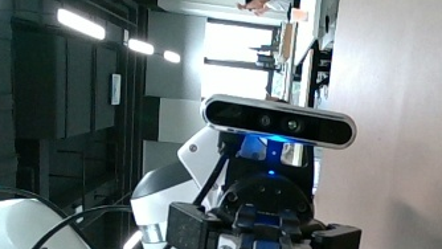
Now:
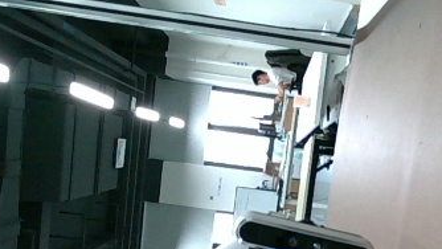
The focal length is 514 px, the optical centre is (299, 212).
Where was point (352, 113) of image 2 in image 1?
out of view
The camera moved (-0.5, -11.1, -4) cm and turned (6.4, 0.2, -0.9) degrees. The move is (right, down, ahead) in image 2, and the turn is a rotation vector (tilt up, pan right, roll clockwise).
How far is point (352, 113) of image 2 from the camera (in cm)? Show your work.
In image 1: out of view, so can't triangulate
Depth ≈ 121.1 cm
